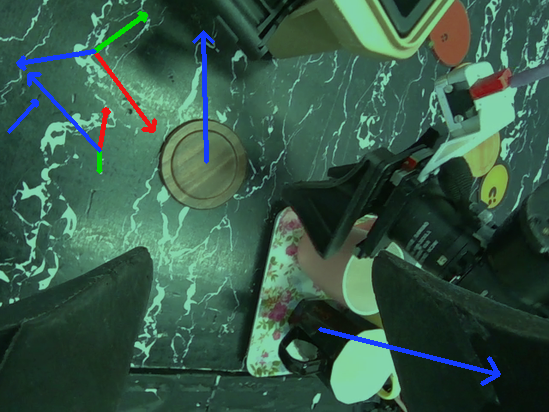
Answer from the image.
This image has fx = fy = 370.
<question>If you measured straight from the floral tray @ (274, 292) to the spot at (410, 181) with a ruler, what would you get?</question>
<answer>Approximately 9.7 inches.</answer>
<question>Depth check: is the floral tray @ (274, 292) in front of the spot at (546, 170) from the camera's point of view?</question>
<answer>Yep.</answer>
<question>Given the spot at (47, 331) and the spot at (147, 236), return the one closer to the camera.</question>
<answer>The spot at (47, 331).</answer>
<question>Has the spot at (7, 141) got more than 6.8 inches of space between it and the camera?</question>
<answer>Yep.</answer>
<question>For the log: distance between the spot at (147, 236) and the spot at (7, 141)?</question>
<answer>Approximately 5.5 inches.</answer>
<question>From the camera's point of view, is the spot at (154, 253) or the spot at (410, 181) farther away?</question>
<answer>The spot at (154, 253).</answer>
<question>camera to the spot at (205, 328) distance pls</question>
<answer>Approximately 16.3 inches.</answer>
